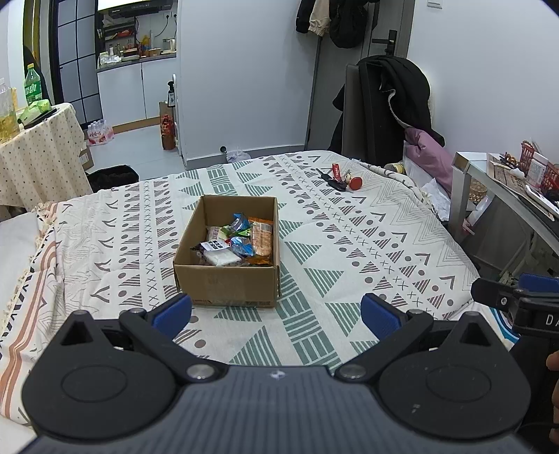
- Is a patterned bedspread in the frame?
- yes
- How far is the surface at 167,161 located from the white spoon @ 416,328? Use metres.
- white spoon not found
